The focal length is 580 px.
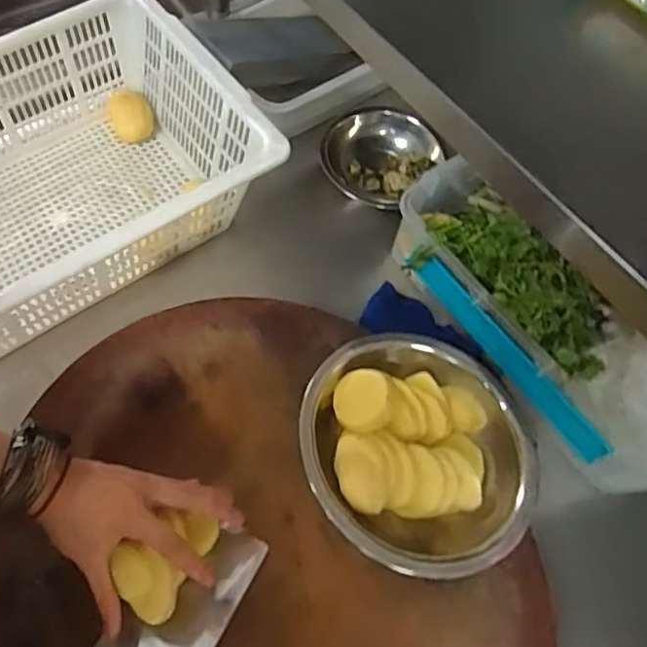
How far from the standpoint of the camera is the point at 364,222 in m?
0.863

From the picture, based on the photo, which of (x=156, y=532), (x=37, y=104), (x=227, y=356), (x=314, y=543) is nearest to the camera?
(x=156, y=532)

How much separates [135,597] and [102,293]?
33.8cm

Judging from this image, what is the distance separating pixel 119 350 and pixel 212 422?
120 mm

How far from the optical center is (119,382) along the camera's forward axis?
1.922ft

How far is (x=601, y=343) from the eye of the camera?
0.664m

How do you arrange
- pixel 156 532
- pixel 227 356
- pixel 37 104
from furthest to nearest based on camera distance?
1. pixel 37 104
2. pixel 227 356
3. pixel 156 532

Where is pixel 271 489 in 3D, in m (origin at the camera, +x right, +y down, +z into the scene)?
(-0.056, 0.147, 0.581)

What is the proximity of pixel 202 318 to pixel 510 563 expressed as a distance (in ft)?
1.109

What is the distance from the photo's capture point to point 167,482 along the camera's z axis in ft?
1.702

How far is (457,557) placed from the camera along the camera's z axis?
0.544 metres

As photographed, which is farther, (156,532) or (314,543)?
(314,543)

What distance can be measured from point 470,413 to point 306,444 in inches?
5.97

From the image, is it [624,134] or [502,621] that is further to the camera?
[624,134]

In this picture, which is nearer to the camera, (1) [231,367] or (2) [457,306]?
(1) [231,367]

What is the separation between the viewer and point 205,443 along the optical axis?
1.917ft

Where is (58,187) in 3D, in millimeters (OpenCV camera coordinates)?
(-375, -189, 752)

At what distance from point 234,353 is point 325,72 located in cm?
43.7

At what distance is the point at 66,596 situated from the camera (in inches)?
20.24

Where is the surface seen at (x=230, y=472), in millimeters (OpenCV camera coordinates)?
(-95, 136, 582)

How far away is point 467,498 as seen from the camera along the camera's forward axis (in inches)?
22.80

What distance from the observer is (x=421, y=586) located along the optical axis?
56.4cm

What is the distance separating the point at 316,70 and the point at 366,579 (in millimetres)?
608
